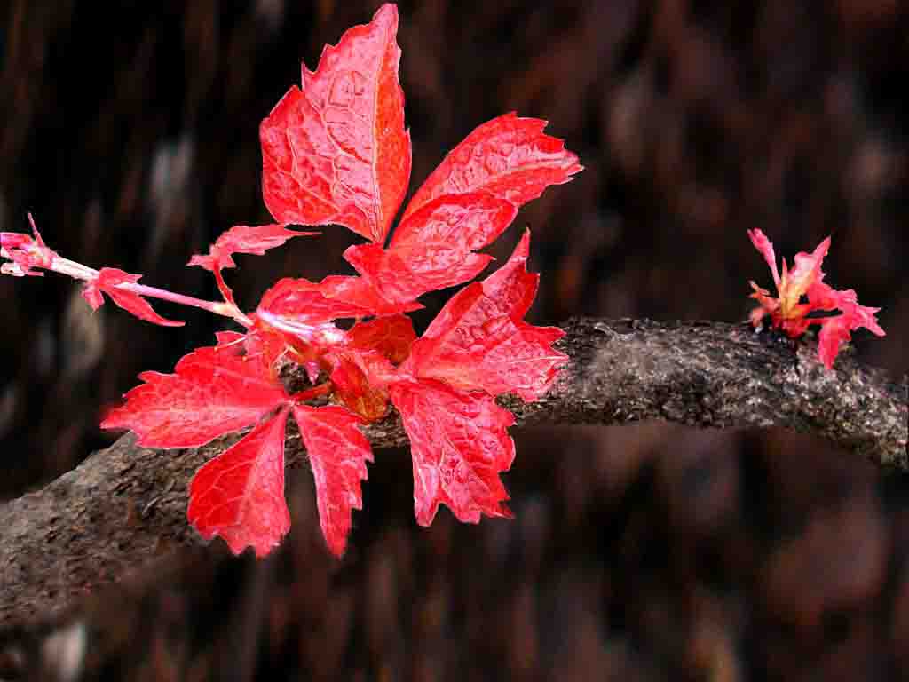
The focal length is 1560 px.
How far does the camera sit from the red leaf located at (199, 399)? I need it in cm.
22.9 cm
Is point (701, 538) nearer the camera than point (482, 365), or is it the reverse?
Point (482, 365)
What's the camera's distance to the small red sprout? I need it in cm.
26.1 cm
Estimate the distance between the camera and point (770, 320). I need it in cm.
27.4 cm
what is distance of point (245, 395) to the camera
I need it in cm.
23.0 cm
